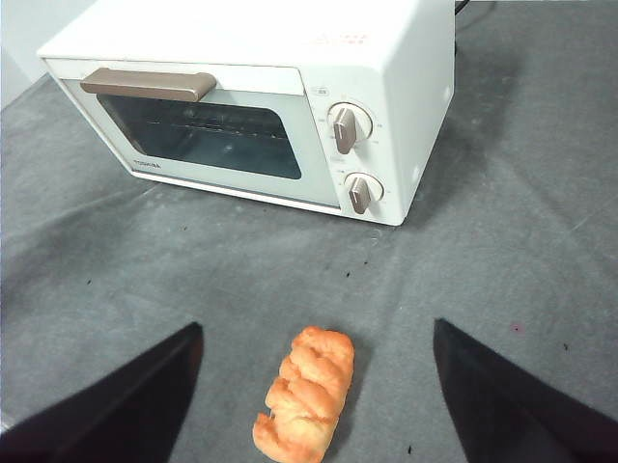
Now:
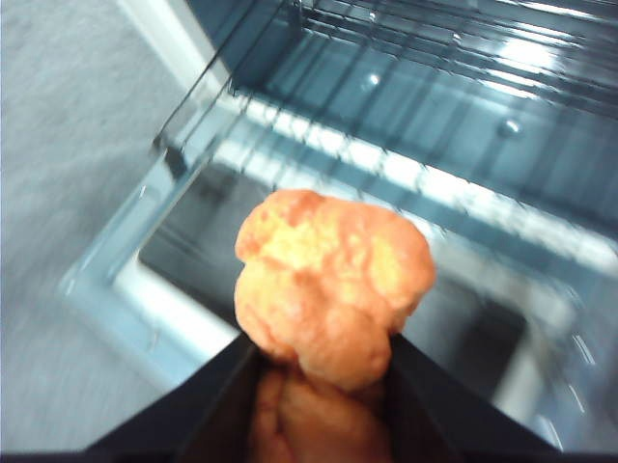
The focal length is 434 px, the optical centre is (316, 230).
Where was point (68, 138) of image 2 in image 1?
[41, 208]
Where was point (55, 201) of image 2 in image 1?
[33, 244]
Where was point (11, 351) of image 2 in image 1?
[3, 332]
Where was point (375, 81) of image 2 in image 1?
[230, 146]
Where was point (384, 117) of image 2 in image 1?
[235, 162]
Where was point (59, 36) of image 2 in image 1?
[33, 152]
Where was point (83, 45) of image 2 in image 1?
[51, 155]
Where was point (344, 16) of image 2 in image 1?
[212, 117]
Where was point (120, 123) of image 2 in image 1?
[78, 194]
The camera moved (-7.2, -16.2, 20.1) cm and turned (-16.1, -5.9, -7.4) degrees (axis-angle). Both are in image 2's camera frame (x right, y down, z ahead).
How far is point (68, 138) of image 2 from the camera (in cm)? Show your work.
In image 1: (41, 208)
Lens distortion: small
Without the rotation = (41, 208) rotated by (16.1, 5.9, 7.4) degrees = (98, 52)
Disparity in y = 52 - 138 = -86 px
Pixels from centre = 52 - 230 = -178 px
Depth = (focal length × move down - pixels from centre × move ahead) / disparity = (434 × (-16.2) - (-178) × 20.1) / (-86) = (-7030.8 - (-3577.8)) / (-86) = -3453 / (-86) = 40.2 cm
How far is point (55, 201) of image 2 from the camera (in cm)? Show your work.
In image 1: (33, 244)
Lens distortion: small
Without the rotation = (33, 244) rotated by (16.1, 5.9, 7.4) degrees = (91, 89)
Disparity in y = 89 - 201 = -112 px
Pixels from centre = 89 - 230 = -141 px
Depth = (focal length × move down - pixels from centre × move ahead) / disparity = (434 × (-16.2) - (-141) × 20.1) / (-112) = (-7030.8 - (-2834.1)) / (-112) = -4196.7 / (-112) = 37.5 cm
